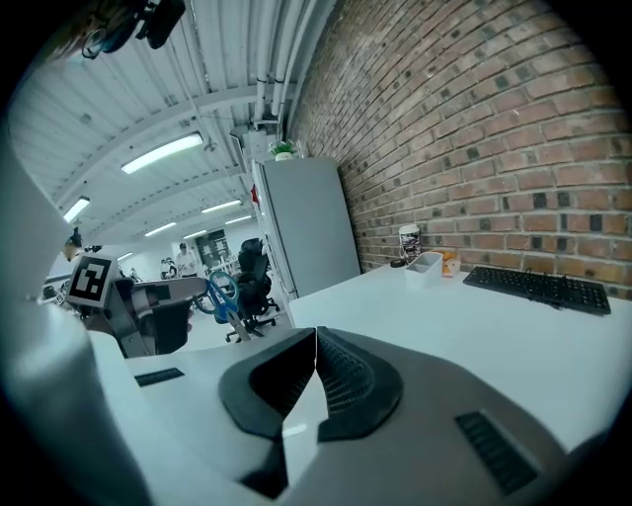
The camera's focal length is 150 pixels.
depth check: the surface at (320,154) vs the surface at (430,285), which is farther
the surface at (320,154)

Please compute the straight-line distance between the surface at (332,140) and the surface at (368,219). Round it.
about 0.68 m

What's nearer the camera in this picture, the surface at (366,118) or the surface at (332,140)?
the surface at (366,118)

